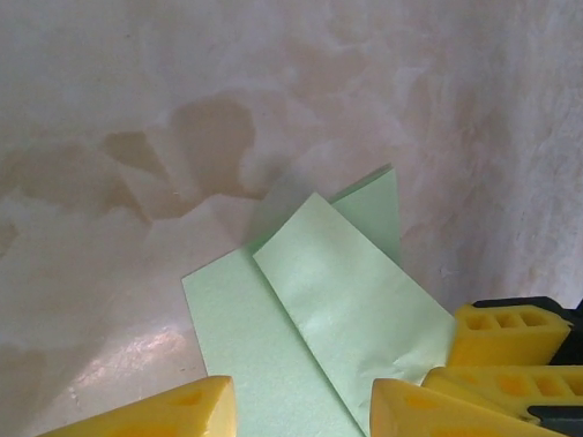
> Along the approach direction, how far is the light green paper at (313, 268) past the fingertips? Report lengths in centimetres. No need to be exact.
6
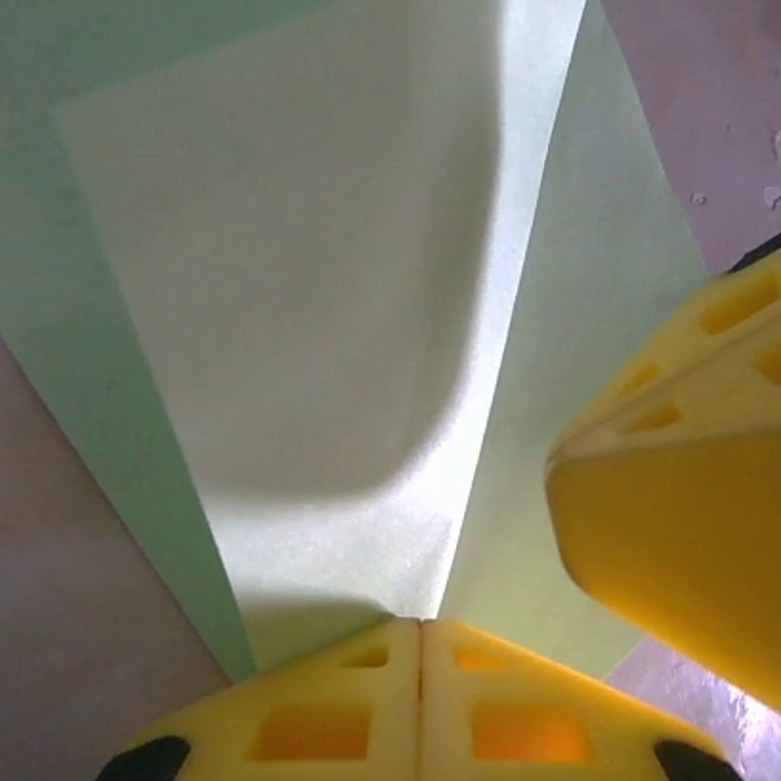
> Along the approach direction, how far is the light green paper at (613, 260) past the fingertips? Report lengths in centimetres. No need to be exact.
5
